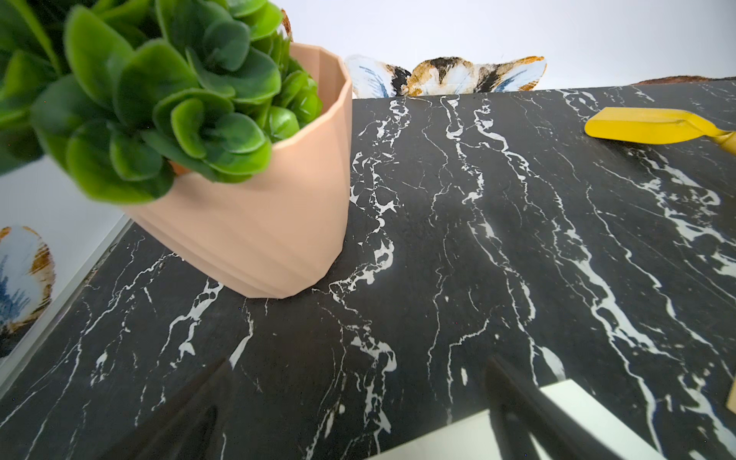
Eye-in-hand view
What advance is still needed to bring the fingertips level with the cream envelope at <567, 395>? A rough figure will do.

2 centimetres

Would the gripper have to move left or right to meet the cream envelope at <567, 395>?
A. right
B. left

A

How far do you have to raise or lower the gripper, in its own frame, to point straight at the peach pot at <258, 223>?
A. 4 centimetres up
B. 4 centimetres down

A

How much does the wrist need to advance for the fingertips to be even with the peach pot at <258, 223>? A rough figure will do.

4 centimetres

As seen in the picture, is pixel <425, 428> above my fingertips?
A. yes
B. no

B

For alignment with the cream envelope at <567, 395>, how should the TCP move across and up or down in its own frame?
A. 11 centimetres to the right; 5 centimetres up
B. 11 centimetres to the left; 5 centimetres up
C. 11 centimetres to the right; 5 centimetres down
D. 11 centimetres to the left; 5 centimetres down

C

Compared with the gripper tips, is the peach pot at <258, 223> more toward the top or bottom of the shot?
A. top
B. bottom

A

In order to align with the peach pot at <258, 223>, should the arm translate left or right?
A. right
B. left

B

